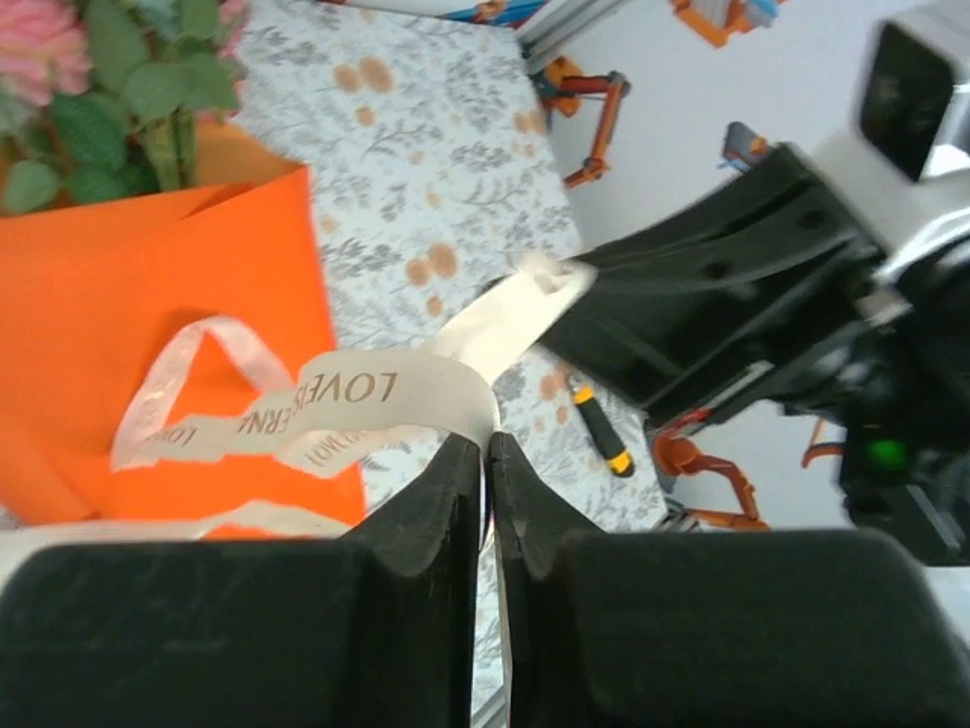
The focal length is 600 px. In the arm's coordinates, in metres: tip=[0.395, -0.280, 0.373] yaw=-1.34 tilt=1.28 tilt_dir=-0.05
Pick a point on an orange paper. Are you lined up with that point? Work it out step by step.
Orange paper: pixel (91, 304)
Going straight down, the gripper lands at: (152, 503)
Error right in the image ≈ -0.056 m
Error up in the image ≈ 0.116 m
Image right, in the arm's axes = (cos(yaw), sin(yaw)) = (cos(-1.34), sin(-1.34)) = (0.229, -0.973)
Image up, in the arm's axes = (-sin(yaw), cos(yaw)) = (0.973, 0.229)
Move = error right · image right + error up · image up = -0.056 · (0.229, -0.973) + 0.116 · (0.973, 0.229) = (0.100, 0.081) m
Target = tip + move = (0.395, -0.280) + (0.100, 0.081) = (0.495, -0.199) m
Distance to move = √(0.100² + 0.081²) = 0.129 m
Lined up (within 0.02 m)? 0.129 ≥ 0.02, so no
